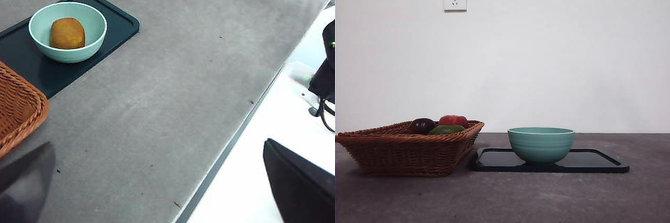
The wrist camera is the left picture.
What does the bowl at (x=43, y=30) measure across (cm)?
11.8
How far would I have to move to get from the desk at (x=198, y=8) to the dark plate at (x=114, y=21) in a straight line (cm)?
18.8
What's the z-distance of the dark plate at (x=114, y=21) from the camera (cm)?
62.5
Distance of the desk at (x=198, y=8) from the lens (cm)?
69.1
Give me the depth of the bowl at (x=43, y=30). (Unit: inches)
21.2
